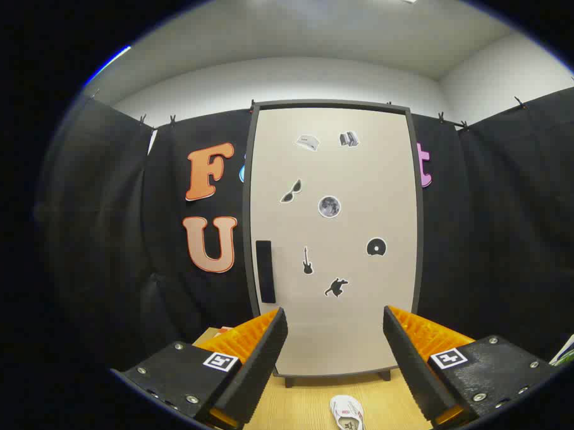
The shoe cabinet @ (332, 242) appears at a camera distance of 36.0 cm.
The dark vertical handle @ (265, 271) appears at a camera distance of 36.2 cm.
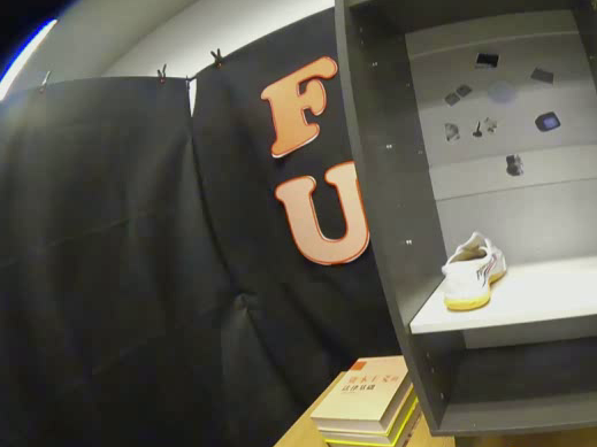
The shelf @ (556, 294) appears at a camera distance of 38.7 cm.
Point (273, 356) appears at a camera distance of 117.4 cm.
